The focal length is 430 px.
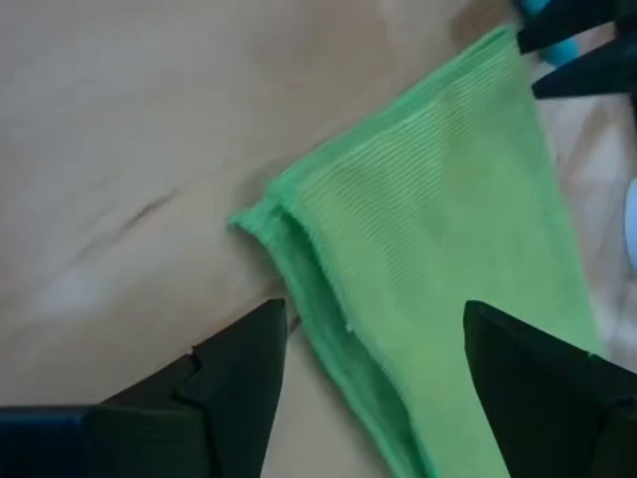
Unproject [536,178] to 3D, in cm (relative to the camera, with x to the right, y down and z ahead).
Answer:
(12.4, -3.4, 23.8)

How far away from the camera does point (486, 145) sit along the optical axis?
0.208 meters

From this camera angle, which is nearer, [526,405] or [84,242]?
[526,405]

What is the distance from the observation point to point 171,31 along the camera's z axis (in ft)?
0.372

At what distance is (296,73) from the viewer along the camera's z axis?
0.457 ft

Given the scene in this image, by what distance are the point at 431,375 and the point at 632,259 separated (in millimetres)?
336

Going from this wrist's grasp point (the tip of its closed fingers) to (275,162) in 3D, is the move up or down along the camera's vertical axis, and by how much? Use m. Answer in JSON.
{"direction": "up", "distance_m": 0.044}

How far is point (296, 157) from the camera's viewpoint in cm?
13.8

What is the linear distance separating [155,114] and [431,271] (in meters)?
0.118

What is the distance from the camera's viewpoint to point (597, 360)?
0.069 meters

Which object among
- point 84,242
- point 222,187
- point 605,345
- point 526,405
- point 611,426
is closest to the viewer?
point 611,426

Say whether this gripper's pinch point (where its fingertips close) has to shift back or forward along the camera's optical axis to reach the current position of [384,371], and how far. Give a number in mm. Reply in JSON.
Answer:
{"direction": "forward", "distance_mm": 35}

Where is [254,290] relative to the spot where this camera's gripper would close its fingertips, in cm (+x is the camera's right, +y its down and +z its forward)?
(-3.4, -0.5, 1.9)

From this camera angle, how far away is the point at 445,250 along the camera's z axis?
182 mm

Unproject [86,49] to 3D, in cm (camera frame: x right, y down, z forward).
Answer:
(-5.3, -4.3, 10.0)

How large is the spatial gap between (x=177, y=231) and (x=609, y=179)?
15.01 inches

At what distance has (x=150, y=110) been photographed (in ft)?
0.359

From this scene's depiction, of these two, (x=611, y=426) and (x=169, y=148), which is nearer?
(x=611, y=426)

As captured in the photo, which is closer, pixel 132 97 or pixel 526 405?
pixel 526 405

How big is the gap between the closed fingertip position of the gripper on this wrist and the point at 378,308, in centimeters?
4.4

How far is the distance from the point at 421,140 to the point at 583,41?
240mm

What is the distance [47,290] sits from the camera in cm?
9.4

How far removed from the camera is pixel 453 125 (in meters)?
0.188

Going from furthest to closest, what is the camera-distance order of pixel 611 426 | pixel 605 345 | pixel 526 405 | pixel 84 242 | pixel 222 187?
1. pixel 605 345
2. pixel 222 187
3. pixel 84 242
4. pixel 526 405
5. pixel 611 426

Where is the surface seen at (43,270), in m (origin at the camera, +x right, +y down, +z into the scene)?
(-0.059, 0.007, 0.094)

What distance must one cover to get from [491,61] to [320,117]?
11.6cm

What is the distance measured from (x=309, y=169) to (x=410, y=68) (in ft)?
0.256
